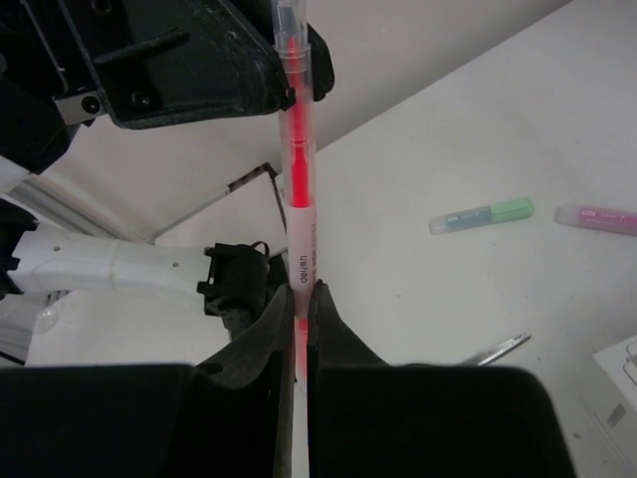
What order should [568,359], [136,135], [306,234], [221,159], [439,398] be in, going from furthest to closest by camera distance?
[221,159] → [136,135] → [568,359] → [306,234] → [439,398]

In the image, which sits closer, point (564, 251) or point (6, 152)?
point (6, 152)

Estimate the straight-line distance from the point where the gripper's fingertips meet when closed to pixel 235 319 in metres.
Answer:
0.319

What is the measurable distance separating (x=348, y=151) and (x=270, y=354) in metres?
0.613

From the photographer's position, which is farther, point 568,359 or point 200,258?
point 200,258

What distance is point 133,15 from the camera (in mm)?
127

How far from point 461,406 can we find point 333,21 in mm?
659

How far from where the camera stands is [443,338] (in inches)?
17.22

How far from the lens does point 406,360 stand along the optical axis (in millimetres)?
443

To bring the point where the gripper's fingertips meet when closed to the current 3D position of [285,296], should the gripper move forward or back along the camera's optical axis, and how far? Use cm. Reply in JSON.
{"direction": "back", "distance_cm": 2.3}

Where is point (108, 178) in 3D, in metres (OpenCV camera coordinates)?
(-0.377, -0.112, 0.696)

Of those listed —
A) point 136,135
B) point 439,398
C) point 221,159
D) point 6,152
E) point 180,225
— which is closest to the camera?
point 439,398

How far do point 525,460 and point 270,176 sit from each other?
723 mm

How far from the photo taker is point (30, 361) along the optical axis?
0.779m

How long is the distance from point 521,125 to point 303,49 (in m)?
0.529

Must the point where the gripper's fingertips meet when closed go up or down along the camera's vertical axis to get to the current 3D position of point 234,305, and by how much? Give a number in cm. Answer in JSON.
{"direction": "down", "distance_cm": 5.0}

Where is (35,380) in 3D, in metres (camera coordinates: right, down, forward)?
(-0.024, 0.012, 0.033)

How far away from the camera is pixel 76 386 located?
33 mm

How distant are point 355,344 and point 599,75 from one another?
2.011 ft

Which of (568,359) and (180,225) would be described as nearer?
(568,359)

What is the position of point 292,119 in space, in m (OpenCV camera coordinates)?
(-0.008, -0.032, 0.105)

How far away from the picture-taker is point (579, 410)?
0.349 meters

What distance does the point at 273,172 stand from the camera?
2.455 feet

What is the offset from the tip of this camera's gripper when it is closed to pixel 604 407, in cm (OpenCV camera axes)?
(22.0, 10.6, 14.4)

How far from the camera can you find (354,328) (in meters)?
0.494

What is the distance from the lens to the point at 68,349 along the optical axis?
744 millimetres

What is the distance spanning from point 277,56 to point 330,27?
0.576 m
